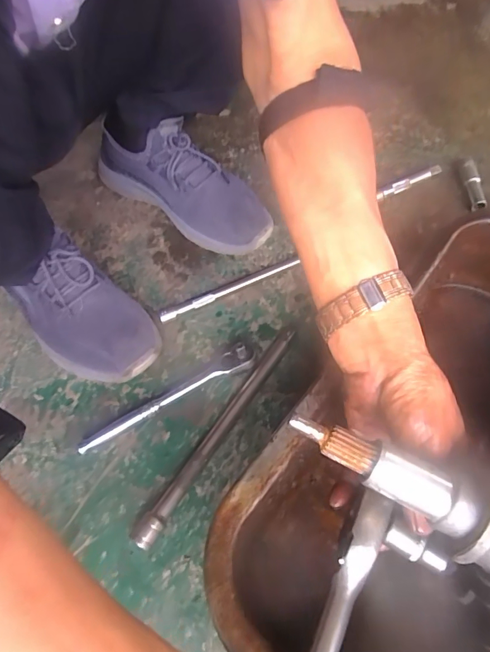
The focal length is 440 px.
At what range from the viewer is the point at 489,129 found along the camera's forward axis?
2.069 feet

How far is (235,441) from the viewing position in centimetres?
42.8

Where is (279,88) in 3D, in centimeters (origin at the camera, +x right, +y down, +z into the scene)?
(2.4, -16.3, 30.0)

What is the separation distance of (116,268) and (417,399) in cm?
39.3

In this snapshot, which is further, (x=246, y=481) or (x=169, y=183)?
(x=169, y=183)

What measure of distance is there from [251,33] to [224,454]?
0.348 meters

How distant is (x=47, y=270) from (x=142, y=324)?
105 millimetres

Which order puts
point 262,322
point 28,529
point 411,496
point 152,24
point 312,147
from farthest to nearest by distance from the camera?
point 262,322 → point 152,24 → point 312,147 → point 411,496 → point 28,529

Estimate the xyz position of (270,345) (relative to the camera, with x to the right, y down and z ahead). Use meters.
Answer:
(0.028, 0.021, 0.467)

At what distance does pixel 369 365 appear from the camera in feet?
0.944

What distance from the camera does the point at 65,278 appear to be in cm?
43.8

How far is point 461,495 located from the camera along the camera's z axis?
23.1 cm

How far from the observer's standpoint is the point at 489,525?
0.716 feet

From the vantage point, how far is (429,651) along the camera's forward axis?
0.262m

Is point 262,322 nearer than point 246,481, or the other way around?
point 246,481

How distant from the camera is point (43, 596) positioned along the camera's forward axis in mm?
195

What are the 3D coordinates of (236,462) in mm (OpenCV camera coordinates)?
(-8, 131, 421)

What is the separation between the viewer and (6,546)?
0.657ft

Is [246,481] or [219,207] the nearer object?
[246,481]

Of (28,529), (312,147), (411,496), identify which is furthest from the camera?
(312,147)

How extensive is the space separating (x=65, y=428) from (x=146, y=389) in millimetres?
86

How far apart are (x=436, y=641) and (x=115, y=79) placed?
1.725 ft

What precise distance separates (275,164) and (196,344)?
0.752 ft
